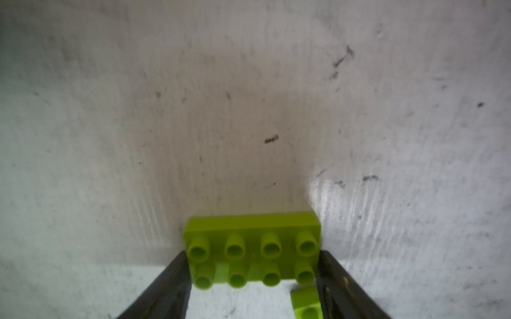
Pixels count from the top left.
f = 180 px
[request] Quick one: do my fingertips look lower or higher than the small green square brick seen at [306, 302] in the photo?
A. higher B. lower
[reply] A
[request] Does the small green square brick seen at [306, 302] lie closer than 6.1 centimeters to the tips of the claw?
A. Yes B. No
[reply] A
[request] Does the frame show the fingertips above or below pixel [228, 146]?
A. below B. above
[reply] A
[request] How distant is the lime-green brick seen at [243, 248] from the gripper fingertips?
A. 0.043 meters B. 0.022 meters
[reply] B
